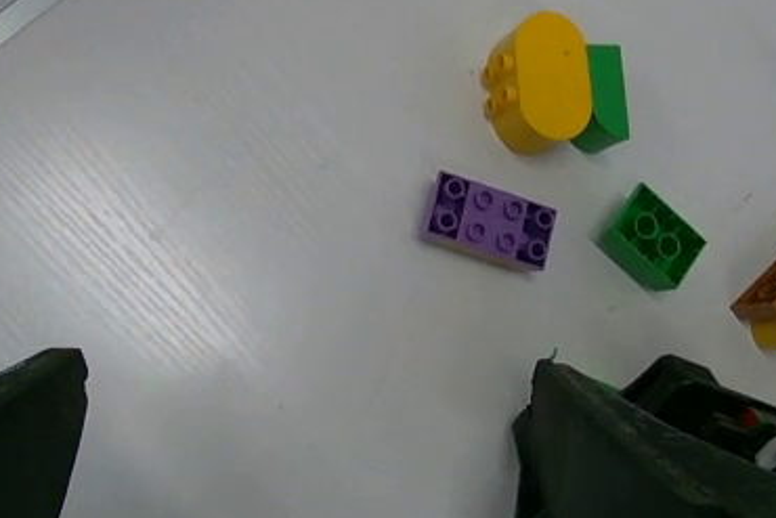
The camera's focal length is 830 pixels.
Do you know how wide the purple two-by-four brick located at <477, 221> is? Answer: 3.3 cm
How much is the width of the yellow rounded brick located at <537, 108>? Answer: 4.8 cm
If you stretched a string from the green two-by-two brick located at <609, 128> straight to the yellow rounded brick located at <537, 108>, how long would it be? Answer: 3.9 cm
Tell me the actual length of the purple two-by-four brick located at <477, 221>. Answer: 6.2 cm
